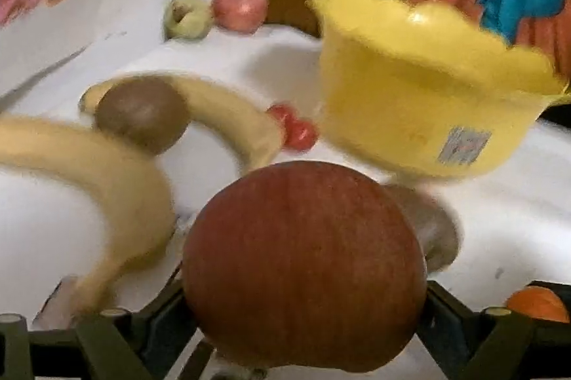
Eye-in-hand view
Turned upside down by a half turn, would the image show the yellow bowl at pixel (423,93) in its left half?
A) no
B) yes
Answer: B
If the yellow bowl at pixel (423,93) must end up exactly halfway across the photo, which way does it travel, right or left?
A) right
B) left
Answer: B
